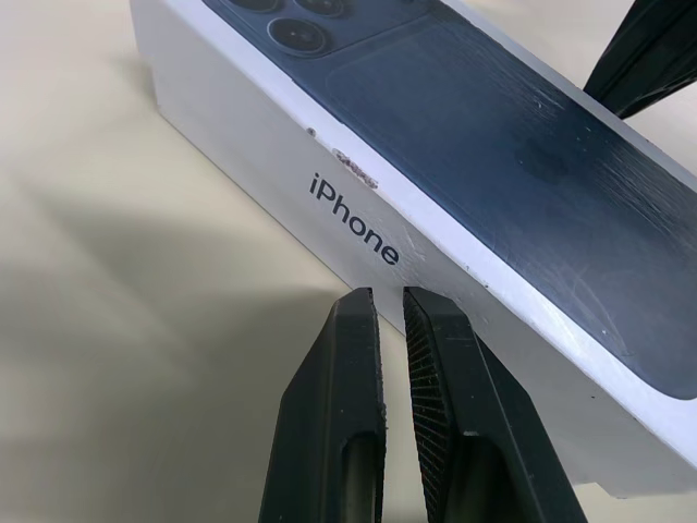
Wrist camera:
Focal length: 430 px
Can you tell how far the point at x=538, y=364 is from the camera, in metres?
0.086m.
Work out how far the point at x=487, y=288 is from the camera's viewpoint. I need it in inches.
3.3in.
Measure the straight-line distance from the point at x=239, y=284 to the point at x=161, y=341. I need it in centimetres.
2.4cm.
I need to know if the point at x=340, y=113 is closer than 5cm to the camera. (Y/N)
N.
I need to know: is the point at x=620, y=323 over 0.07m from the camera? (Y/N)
Y.
